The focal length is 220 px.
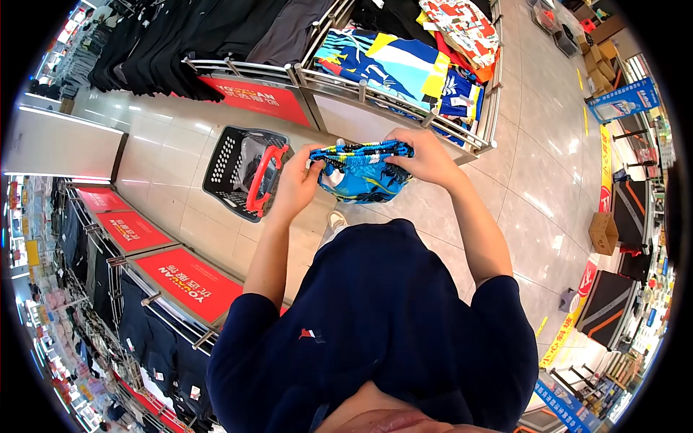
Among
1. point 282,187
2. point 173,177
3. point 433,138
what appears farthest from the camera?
point 173,177

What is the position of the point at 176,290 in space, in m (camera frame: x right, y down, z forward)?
(-0.903, 0.396, 0.902)

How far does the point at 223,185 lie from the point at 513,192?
2.047 m

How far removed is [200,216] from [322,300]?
1601 millimetres

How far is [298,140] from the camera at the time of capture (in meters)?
1.606

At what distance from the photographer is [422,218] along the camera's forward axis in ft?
4.646

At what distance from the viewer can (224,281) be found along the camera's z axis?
130.7 cm

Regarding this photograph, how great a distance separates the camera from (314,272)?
0.421 m

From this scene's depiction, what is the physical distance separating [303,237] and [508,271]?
127.2 centimetres

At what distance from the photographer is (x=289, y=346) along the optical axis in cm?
22.9

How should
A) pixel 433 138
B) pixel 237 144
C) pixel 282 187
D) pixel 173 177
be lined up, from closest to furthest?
pixel 433 138 < pixel 282 187 < pixel 237 144 < pixel 173 177

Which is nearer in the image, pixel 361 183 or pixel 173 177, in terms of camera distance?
pixel 361 183

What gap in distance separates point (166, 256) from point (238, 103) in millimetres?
1116

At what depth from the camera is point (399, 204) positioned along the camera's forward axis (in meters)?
1.414

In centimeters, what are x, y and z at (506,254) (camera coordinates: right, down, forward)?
(30.1, 6.9, 32.5)

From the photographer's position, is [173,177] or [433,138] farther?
[173,177]

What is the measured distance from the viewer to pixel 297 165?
34.9 cm

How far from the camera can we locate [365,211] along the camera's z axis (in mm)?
1432

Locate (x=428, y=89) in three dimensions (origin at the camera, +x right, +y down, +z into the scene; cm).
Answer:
(30.0, -45.4, 65.3)

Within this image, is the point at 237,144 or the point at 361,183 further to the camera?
the point at 237,144

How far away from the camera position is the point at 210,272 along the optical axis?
1303 millimetres

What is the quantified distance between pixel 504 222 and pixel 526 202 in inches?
10.66

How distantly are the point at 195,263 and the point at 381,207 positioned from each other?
1.355 meters
